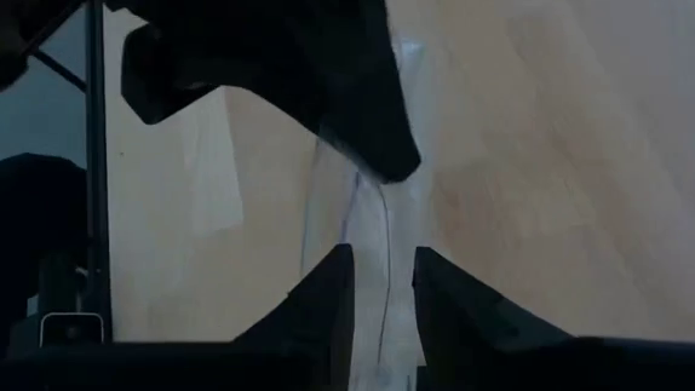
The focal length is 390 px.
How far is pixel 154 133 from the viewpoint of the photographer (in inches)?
12.86

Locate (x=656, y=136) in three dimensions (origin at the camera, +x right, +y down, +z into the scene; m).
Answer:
(0.182, -0.035, 0.231)

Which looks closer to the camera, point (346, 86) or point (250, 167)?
point (346, 86)

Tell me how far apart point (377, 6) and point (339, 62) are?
22 millimetres

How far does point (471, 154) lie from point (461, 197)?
3.0 centimetres

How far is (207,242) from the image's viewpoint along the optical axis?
28.4cm

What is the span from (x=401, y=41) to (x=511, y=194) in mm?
139

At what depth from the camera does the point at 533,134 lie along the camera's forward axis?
0.817 ft

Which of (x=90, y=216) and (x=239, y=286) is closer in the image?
(x=239, y=286)

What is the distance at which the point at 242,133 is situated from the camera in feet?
1.00

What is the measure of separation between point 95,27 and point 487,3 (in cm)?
37.1

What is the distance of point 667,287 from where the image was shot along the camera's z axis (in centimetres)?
20.9

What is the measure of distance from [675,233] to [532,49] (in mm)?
141

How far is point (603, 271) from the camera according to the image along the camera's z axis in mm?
218

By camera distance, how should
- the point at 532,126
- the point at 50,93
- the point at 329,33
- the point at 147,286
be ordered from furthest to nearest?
the point at 50,93, the point at 147,286, the point at 532,126, the point at 329,33

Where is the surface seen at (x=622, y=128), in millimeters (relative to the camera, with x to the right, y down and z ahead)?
(166, -40, 237)

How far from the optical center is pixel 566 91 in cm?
25.2

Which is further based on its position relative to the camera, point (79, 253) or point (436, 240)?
point (79, 253)

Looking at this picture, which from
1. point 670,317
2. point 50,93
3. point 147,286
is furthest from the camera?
point 50,93

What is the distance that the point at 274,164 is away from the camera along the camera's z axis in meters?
0.29

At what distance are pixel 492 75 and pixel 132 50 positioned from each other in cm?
21.9

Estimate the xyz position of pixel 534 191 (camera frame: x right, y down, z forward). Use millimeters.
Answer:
(114, -2, 239)

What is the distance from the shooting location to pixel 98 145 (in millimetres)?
338
